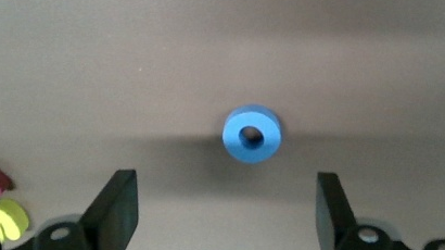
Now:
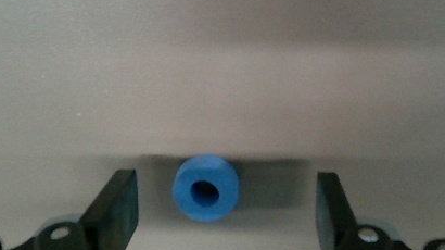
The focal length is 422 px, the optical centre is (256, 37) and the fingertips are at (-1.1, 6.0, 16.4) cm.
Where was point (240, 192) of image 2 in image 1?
[280, 139]
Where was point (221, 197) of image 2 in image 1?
[265, 142]
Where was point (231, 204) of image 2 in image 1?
[272, 152]
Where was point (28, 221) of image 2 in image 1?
[88, 185]
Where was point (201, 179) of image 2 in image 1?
[248, 124]
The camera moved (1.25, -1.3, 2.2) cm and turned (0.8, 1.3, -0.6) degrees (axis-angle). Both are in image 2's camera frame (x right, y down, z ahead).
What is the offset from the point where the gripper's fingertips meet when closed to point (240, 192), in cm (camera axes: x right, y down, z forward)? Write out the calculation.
Match in image 1: (280, 139)
Lens distortion: small
With the camera's turn undone = (280, 139) rotated by (-0.8, -1.3, 0.6) degrees = (269, 145)
Shift in y = 145 − 192 = -47 px
Pixels from centre = 145 − 37 = 108 px
Depth = (focal length × move down − pixels from centre × move ahead) ÷ shift = (422 × (-1.3) − 108 × 2.2) ÷ (-47) = (-548.6 − 237.6) ÷ (-47) = -786.2 ÷ (-47) = 16.7 cm
Right of the camera = (x − centre x) × depth ÷ focal length = (240 − 256) × 16.7 ÷ 422 = -0.6 cm
Down from the camera = (y − centre y) × depth ÷ focal length = (192 − 37) × 16.7 ÷ 422 = 6.1 cm
From the fingertips = (right, down, depth) − fingertips = (-0.6, 6.1, 16.7) − (-1.1, 6.0, 16.4) = (0.5, 0.1, 0.3) cm
Between the fingers? yes
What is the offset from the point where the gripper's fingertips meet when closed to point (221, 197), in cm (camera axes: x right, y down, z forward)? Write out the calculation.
Match in image 1: (265, 142)
Lens distortion: small
With the camera's turn undone = (265, 142) rotated by (-0.8, -1.3, 0.6) degrees = (254, 148)
Shift in y = 148 − 197 = -49 px
Pixels from centre = 148 − 37 = 111 px
Depth = (focal length × move down − pixels from centre × move ahead) ÷ shift = (422 × (-1.3) − 111 × 2.2) ÷ (-49) = (-548.6 − 244.2) ÷ (-49) = -792.8 ÷ (-49) = 16.2 cm
Right of the camera = (x − centre x) × depth ÷ focal length = (221 − 256) × 16.2 ÷ 422 = -1.3 cm
Down from the camera = (y − centre y) × depth ÷ focal length = (197 − 37) × 16.2 ÷ 422 = 6.1 cm
From the fingertips = (right, down, depth) − fingertips = (-1.3, 6.1, 16.2) − (-1.1, 6.0, 16.4) = (-0.2, 0.1, -0.2) cm
Between the fingers? yes
